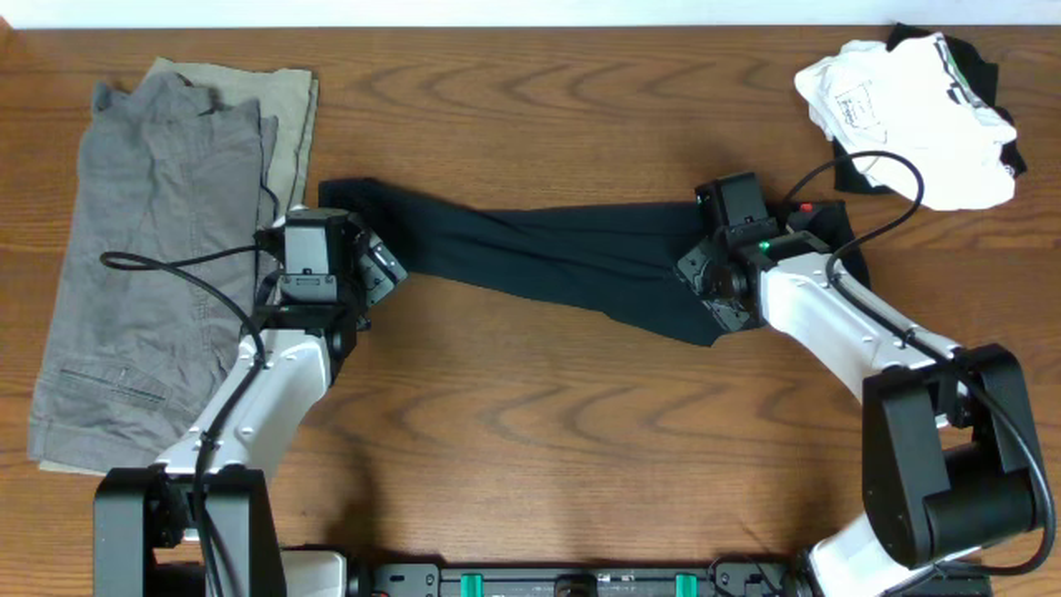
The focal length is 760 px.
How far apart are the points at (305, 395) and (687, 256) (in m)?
0.445
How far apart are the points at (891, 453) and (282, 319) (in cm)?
46.1
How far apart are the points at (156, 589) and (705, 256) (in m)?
0.609
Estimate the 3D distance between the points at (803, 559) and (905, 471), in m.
0.285
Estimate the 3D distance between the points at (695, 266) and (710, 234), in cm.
9.1
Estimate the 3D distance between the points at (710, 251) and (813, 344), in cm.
26.2
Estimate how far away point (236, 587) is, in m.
0.430
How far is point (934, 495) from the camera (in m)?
0.462
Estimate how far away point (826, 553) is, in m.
0.658
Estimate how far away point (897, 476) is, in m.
0.461
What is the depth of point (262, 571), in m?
0.450
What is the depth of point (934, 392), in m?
0.488
